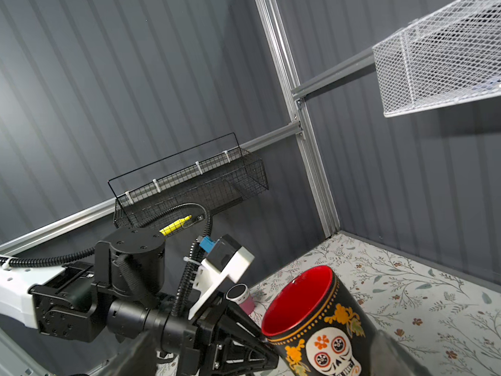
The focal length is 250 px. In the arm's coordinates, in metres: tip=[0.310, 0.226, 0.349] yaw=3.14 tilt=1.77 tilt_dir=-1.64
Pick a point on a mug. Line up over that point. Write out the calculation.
Mug: pixel (323, 340)
Where the gripper would land: below the image
Offset right in the image ≈ 0.018 m
Offset up in the image ≈ 0.118 m
Image right, in the arm's axes = (cos(yaw), sin(yaw)) = (cos(3.14), sin(3.14)) = (-1.000, 0.002)
Image up, in the arm's axes = (-sin(yaw), cos(yaw)) = (-0.002, -1.000)
Move = offset right × image right + offset up × image up = 0.018 × (-1.000, 0.002) + 0.118 × (-0.002, -1.000) = (-0.018, -0.118) m
Target = tip + move = (0.310, 0.226) + (-0.018, -0.118) = (0.292, 0.108) m
Distance to move = √((-0.018)² + (-0.118)²) = 0.119 m
Lined up before moving (within 0.02 m)? 0.119 ≥ 0.02, so no
